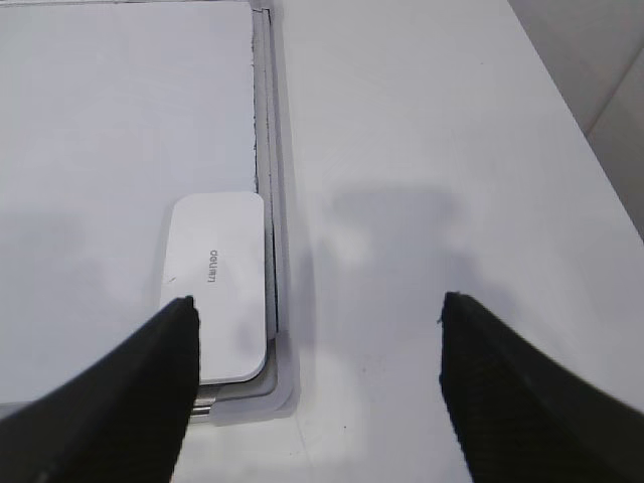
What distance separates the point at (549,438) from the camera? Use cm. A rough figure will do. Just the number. 7
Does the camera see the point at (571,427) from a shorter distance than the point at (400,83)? yes
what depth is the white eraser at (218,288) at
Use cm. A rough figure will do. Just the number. 29
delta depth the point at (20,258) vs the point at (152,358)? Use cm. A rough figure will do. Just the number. 25
